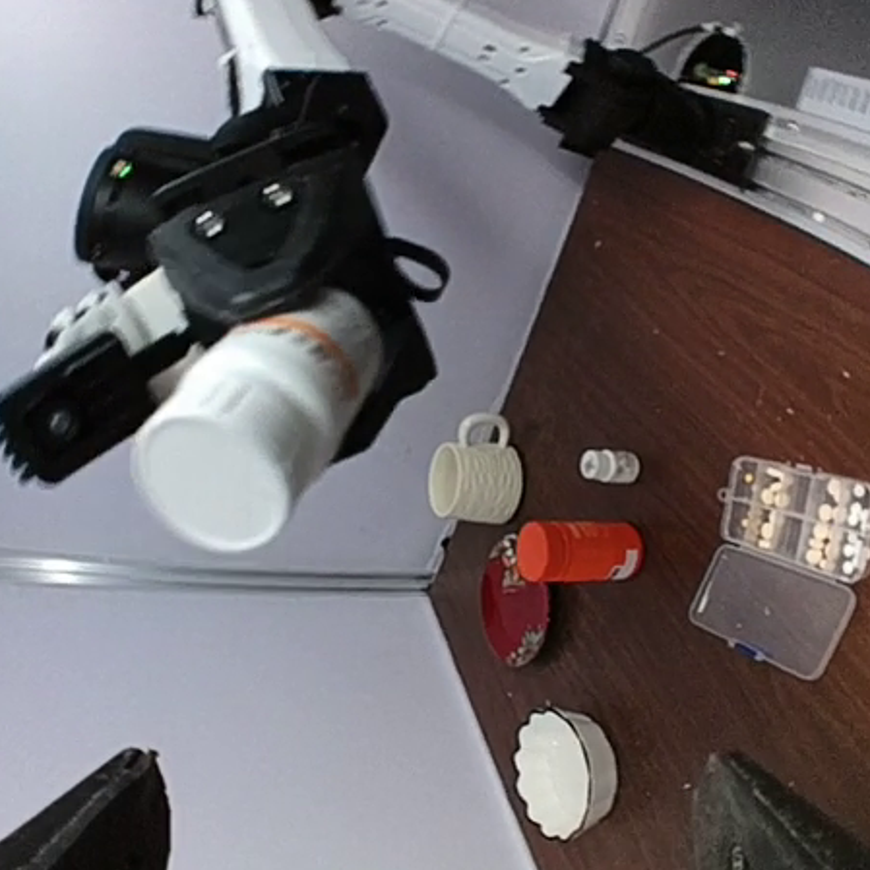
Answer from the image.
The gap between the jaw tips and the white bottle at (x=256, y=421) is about 2.6 inches.
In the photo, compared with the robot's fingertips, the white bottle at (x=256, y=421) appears higher.
